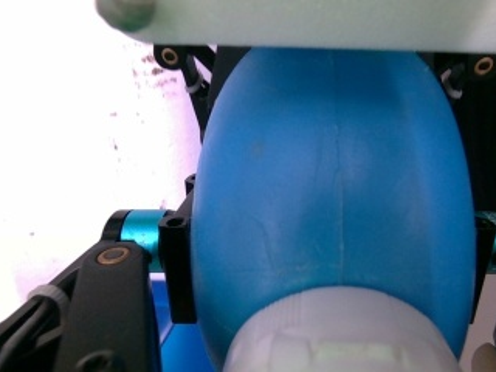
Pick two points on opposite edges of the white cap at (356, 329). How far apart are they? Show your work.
True span ~ 3.3 cm
Opposite edges: (241, 329), (437, 329)
Span in the image = 437 - 241 = 196 px
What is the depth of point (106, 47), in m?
0.297
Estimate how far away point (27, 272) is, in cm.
38.3
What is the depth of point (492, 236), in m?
0.085
